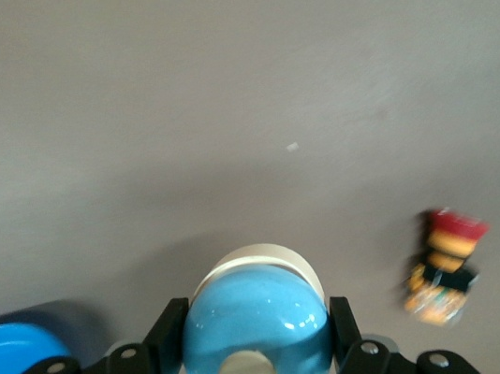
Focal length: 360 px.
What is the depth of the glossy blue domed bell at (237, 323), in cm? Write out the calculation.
Actual size ≈ 5.3 cm
Opposite edges: (184, 323), (330, 323)
Size in the image = 330 − 184 = 146 px
Distance from the camera = focal length × actual size / size in the image = 360 × 5.3 / 146 = 13.1 cm
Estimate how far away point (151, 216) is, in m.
0.269
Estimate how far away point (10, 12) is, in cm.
25.2
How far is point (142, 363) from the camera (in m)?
0.107
